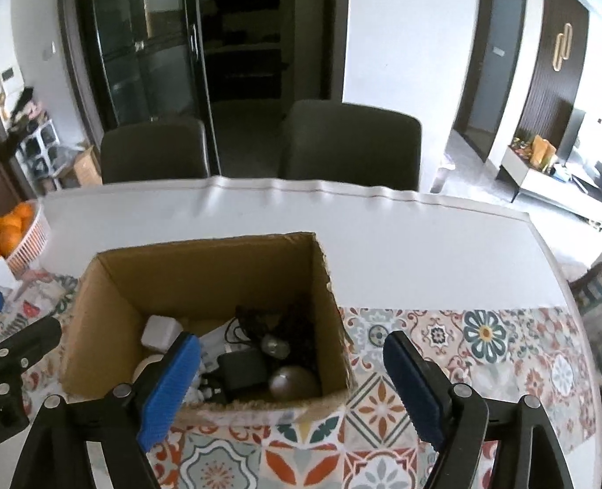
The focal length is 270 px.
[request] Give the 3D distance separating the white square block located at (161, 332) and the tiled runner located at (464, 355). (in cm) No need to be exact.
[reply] 41 centimeters
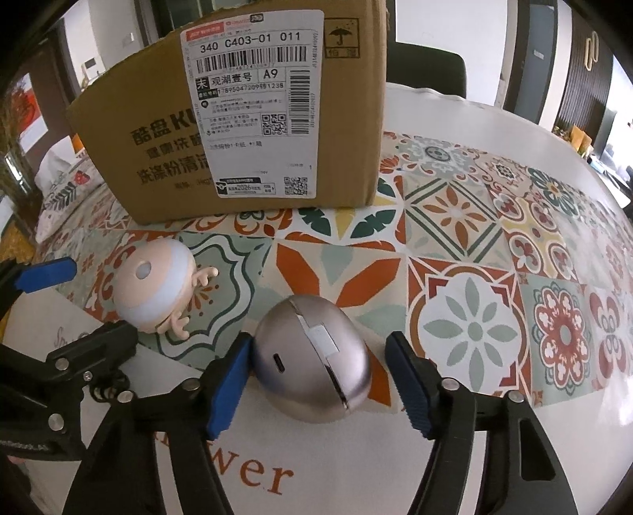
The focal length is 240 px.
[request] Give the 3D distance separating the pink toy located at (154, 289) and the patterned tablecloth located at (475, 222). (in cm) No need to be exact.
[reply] 24 centimeters
